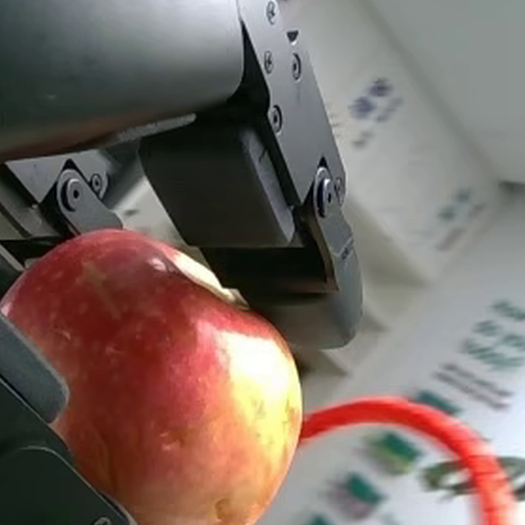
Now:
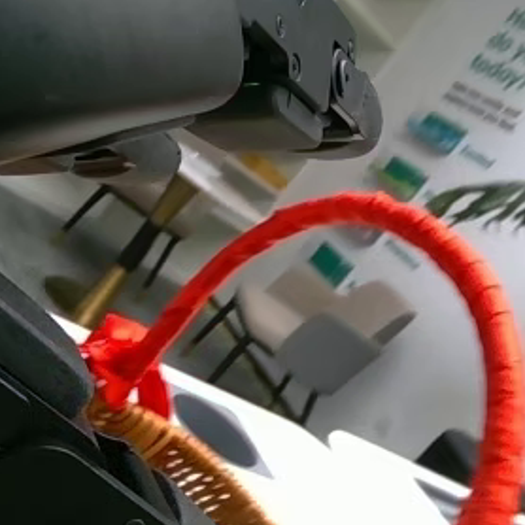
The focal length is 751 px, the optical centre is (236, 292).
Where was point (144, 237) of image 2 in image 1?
hidden
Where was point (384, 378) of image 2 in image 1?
out of view
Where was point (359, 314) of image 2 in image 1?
out of view
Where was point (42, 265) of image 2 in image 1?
hidden
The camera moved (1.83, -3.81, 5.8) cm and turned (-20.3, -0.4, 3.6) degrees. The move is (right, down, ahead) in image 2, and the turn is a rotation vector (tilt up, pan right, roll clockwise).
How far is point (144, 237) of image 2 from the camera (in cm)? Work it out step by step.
In image 1: hidden, so can't triangulate
Estimated depth ≈ 311.9 cm
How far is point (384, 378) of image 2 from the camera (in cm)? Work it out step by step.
In image 1: out of view, so can't triangulate
Estimated depth ≈ 337.6 cm
